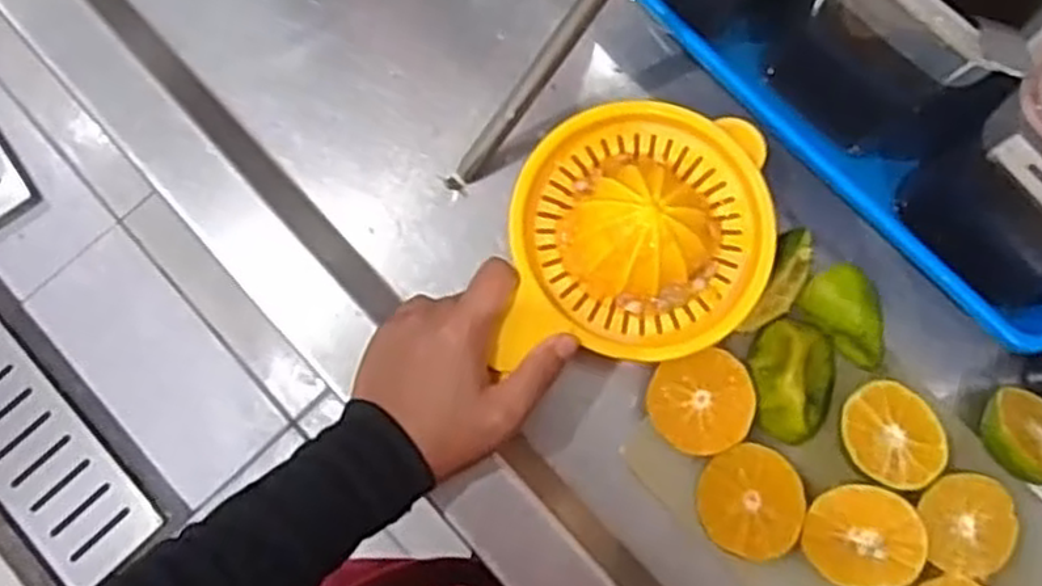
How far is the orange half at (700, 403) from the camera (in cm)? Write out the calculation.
Opposite edges: (644, 403), (756, 403)
Actual span: about 6.0 cm
Span in pixels = 756 - 644 = 112 px
Focal length: about 920 px
Depth = focal length * actual span / span in pixels = 920 * 6.0 / 112 = 49.3 cm
